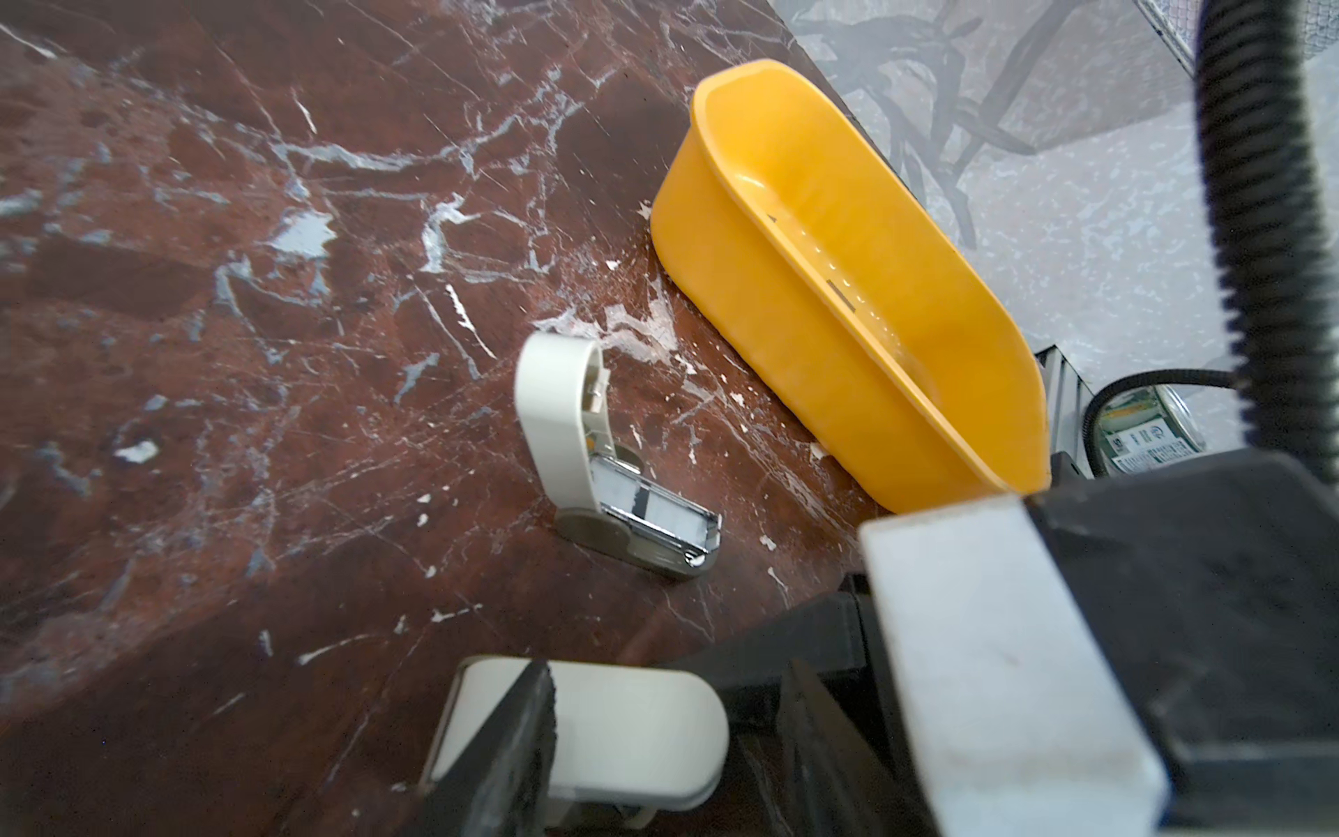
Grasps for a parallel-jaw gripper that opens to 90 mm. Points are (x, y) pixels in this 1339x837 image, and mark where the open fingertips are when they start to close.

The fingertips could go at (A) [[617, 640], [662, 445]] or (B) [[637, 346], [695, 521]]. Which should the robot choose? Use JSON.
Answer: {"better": "A", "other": "misses"}

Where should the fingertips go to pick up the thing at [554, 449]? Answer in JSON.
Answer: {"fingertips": [[458, 359], [644, 460]]}

